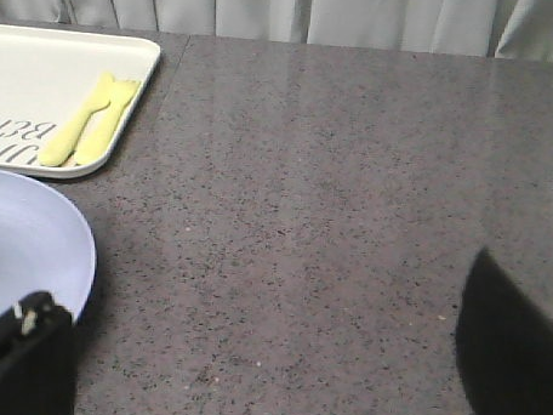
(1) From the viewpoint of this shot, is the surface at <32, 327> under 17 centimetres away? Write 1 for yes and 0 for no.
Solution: 1
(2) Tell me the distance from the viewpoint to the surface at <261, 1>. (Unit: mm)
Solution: The camera is 700 millimetres from the surface at <261, 1>.
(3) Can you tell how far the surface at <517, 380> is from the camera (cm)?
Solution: That's 9.7 centimetres.
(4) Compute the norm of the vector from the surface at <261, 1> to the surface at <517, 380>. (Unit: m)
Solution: Roughly 0.664 metres in a straight line.
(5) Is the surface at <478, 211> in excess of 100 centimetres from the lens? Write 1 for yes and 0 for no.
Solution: 0
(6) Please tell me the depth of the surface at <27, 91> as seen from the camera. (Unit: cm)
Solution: 56.4 centimetres from the camera.
